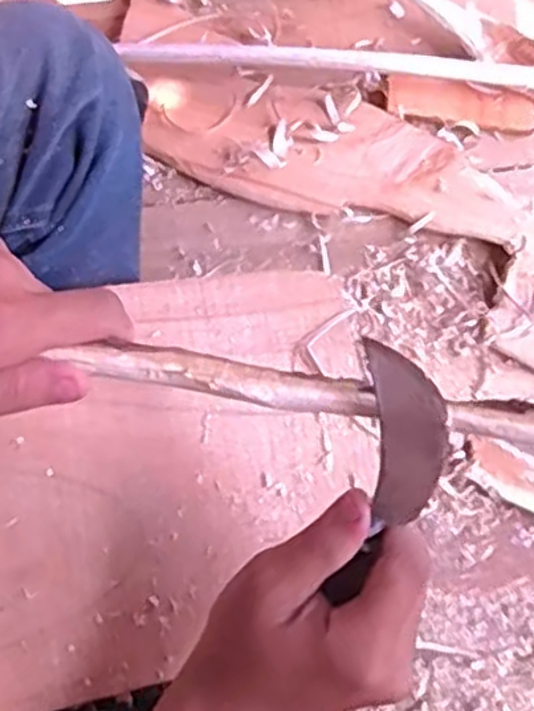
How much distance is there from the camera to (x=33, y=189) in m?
0.409

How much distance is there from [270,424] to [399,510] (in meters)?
0.141

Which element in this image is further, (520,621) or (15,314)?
(520,621)

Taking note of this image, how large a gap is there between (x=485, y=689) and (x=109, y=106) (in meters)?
0.466

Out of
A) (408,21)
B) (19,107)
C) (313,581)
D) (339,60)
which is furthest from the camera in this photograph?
(408,21)

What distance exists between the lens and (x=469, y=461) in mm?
629

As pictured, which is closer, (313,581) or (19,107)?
(313,581)

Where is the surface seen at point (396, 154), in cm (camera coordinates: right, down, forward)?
(10.2, -16.1, 65.2)

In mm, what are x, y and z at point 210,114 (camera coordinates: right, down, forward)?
(-46, -195, 643)

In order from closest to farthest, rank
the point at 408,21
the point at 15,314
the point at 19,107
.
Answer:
the point at 15,314, the point at 19,107, the point at 408,21

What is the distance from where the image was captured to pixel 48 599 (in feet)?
1.371

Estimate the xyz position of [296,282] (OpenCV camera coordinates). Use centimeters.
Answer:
(1.6, -4.4, 48.2)

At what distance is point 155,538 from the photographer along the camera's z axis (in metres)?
0.439

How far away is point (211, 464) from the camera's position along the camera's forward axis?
45.4 cm

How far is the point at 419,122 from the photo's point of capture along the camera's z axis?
664 mm

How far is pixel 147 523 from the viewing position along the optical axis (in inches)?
17.27

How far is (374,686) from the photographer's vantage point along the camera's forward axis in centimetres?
33.4

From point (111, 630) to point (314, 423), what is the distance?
0.152m

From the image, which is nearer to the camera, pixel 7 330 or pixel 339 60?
pixel 7 330

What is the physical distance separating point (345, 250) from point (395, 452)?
0.370m

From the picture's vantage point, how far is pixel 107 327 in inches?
12.03

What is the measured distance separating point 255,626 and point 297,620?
17 mm

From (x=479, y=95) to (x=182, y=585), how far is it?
45.0 centimetres
